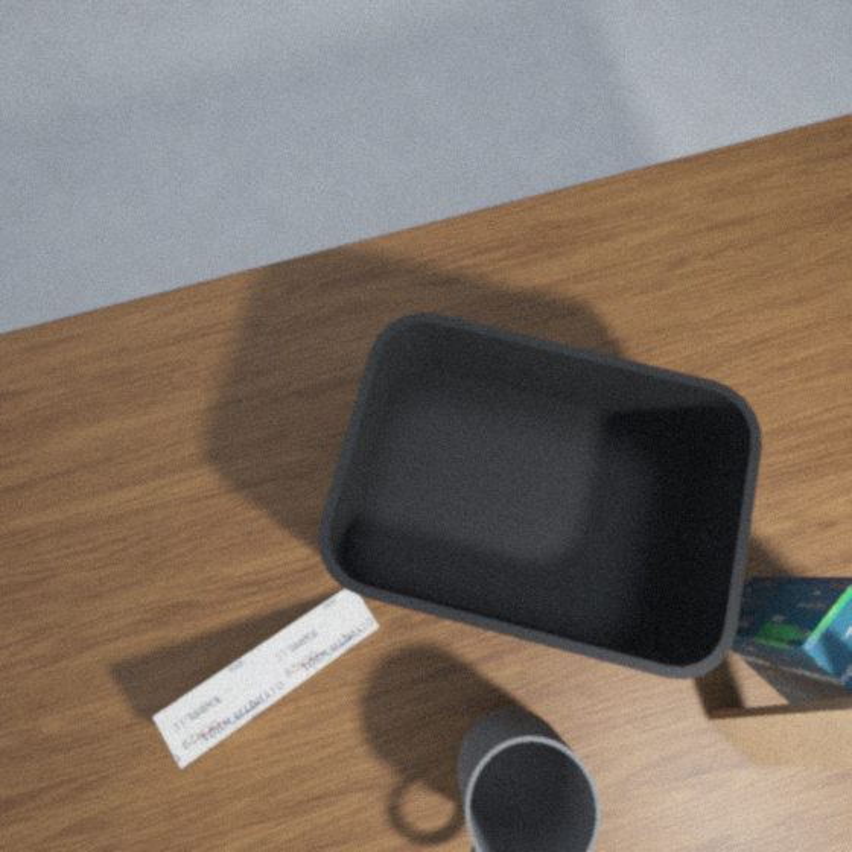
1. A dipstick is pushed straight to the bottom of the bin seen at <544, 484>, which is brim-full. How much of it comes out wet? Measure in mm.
about 111 millimetres
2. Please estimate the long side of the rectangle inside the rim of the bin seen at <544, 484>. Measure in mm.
about 272 millimetres
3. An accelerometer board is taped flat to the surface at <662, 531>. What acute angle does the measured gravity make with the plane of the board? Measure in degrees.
about 90°
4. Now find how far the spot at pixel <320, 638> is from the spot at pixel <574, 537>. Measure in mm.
about 228 millimetres
